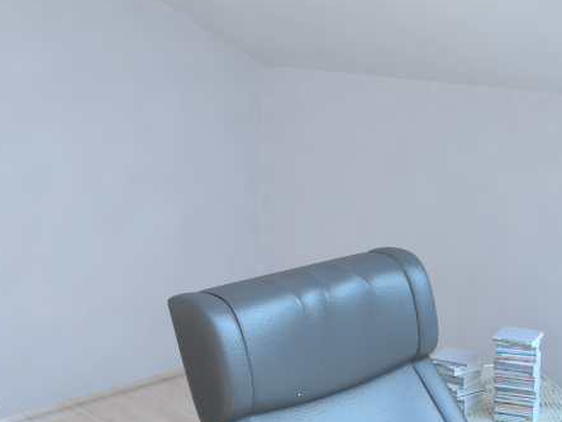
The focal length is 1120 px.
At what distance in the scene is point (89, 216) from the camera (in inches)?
199

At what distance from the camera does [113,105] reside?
5.05m

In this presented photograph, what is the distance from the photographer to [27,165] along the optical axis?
15.8ft

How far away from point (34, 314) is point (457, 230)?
6.19 feet

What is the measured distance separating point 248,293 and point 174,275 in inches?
112

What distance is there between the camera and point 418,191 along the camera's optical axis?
4932 millimetres

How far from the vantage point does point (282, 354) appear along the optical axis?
2.63 m

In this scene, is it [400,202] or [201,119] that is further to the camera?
[201,119]

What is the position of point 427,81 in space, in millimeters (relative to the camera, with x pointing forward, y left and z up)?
(4804, -620, 549)

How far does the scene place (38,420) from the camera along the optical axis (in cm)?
501

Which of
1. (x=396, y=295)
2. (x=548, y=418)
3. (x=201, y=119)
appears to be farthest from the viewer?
(x=201, y=119)

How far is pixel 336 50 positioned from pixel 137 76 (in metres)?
0.93

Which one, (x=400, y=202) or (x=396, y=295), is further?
(x=400, y=202)

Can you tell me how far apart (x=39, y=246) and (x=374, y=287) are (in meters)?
2.44

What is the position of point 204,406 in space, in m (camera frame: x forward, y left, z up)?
(2.56, 0.18, -0.45)

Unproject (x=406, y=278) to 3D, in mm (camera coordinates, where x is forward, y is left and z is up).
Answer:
(2928, -326, -174)

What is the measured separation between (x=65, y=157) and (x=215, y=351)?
8.55 feet

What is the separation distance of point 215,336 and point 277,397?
9.4 inches

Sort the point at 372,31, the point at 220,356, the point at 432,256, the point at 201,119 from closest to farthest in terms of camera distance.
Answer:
the point at 220,356 < the point at 372,31 < the point at 432,256 < the point at 201,119

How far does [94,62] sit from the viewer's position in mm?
4947

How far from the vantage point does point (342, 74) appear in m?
5.18

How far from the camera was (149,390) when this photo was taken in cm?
536

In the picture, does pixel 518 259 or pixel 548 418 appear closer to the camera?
pixel 548 418
